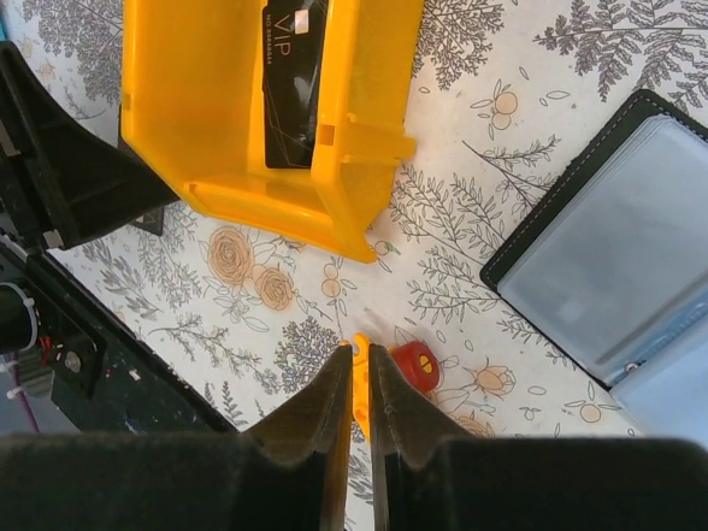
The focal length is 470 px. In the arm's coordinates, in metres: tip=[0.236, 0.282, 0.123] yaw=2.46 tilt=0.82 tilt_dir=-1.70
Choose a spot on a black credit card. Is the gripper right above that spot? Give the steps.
Black credit card: at (293, 23)
Spot straight below the gripper: (464, 298)
Offset right in the image ≈ -0.095 m
Offset up in the image ≈ 0.141 m
Image right, in the arm's axes = (cos(yaw), sin(yaw)) = (cos(2.46), sin(2.46)) = (-0.777, 0.630)
Image up, in the arm's axes = (-sin(yaw), cos(yaw)) = (-0.630, -0.777)
Move = offset right × image right + offset up × image up = -0.095 × (-0.777, 0.630) + 0.141 × (-0.630, -0.777) = (-0.015, -0.169) m
Goal = tip + move = (0.236, 0.282) + (-0.015, -0.169) = (0.221, 0.113) m
Distance to move = √((-0.015)² + (-0.169)²) = 0.170 m
Lined up (within 0.02 m)? 0.170 ≥ 0.02, so no
